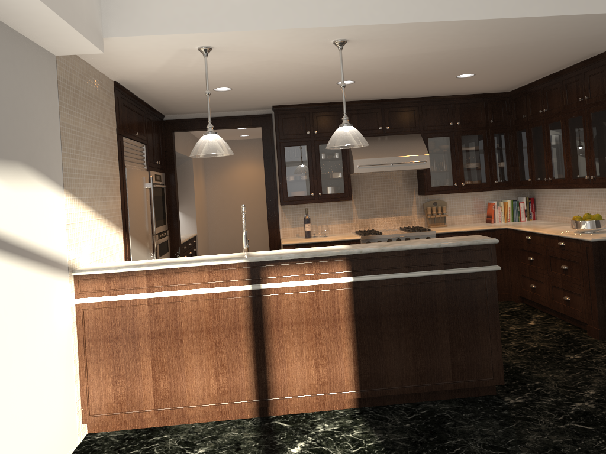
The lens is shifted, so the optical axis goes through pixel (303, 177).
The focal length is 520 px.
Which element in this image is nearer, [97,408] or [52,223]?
[52,223]

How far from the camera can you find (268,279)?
11.4ft

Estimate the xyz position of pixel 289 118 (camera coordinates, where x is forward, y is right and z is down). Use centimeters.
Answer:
(656, -17, -74)

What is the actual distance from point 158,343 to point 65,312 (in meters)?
0.61

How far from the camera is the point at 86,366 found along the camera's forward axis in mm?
3401

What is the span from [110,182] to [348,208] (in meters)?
3.36

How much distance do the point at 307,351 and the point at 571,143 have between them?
3707mm

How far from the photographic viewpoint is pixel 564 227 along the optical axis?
5.69 meters

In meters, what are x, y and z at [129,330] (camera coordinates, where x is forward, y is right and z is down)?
(3.43, -1.14, 1.00)

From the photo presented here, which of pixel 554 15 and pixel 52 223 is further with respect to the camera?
pixel 554 15

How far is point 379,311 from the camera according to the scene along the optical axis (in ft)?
11.6

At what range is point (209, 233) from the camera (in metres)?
10.2

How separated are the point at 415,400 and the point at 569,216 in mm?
3580

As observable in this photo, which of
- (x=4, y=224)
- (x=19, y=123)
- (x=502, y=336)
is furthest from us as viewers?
(x=502, y=336)

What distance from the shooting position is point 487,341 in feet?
11.7

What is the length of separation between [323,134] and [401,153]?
3.27 feet

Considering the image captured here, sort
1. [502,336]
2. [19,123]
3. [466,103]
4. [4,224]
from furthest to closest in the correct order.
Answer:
[466,103] → [502,336] → [19,123] → [4,224]

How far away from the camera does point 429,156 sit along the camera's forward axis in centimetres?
665

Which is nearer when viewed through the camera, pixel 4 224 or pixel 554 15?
pixel 4 224

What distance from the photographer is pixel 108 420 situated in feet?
11.2

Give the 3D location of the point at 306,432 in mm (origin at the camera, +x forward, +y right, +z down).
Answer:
(3270, 24, 1596)

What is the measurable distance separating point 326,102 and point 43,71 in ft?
12.8

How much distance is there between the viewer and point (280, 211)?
6.81m
